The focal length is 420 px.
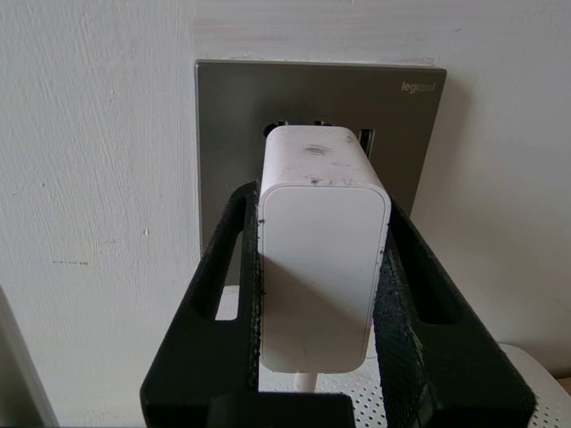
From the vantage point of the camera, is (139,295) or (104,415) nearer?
(139,295)

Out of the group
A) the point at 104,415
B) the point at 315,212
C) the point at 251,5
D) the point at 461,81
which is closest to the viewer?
the point at 315,212

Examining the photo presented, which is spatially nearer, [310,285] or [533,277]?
[310,285]

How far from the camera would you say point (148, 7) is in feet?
0.388

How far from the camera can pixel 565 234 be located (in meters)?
0.203

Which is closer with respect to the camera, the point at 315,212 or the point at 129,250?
the point at 315,212

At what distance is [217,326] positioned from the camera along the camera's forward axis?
0.080 metres

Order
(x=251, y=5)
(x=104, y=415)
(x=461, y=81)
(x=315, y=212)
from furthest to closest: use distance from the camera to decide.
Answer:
(x=104, y=415) → (x=461, y=81) → (x=251, y=5) → (x=315, y=212)

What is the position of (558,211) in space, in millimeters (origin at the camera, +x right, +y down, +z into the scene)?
(126, -1, 193)

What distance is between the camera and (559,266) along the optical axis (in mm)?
214

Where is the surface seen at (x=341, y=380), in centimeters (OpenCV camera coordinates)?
(3.0, 8.8, 22.0)

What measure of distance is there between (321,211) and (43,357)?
15.2cm

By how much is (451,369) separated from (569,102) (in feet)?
0.468

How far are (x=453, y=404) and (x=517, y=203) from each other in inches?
5.75

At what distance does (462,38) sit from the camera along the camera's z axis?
14.2 centimetres

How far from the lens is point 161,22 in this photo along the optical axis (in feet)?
0.397

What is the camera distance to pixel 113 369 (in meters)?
0.188

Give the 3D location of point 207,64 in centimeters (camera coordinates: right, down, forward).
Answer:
(-2.3, -4.5, 12.3)

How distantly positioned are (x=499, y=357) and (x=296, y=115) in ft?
0.300

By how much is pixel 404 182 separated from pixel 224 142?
0.070m

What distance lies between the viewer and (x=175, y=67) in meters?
0.128

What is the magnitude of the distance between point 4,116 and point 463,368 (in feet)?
0.461

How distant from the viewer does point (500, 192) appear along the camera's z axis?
0.181m
